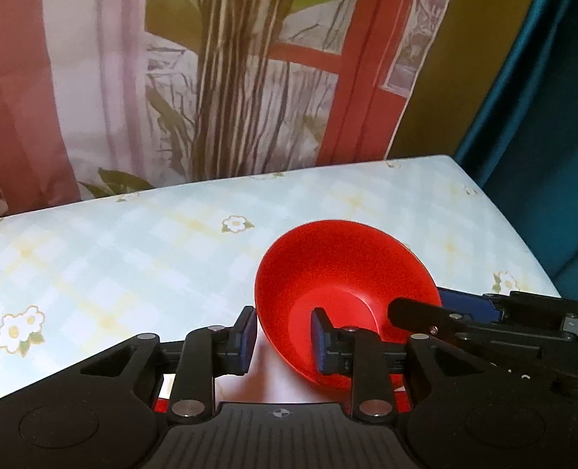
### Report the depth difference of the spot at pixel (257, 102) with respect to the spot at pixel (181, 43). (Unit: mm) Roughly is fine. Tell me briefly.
72 mm behind.

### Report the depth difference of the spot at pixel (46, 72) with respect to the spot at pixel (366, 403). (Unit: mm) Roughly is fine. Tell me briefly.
136 mm behind.

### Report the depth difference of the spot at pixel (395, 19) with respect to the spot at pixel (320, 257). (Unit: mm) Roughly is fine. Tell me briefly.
50 mm behind.

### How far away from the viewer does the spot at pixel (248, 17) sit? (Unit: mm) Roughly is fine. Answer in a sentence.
It's roughly 230 mm from the lens.

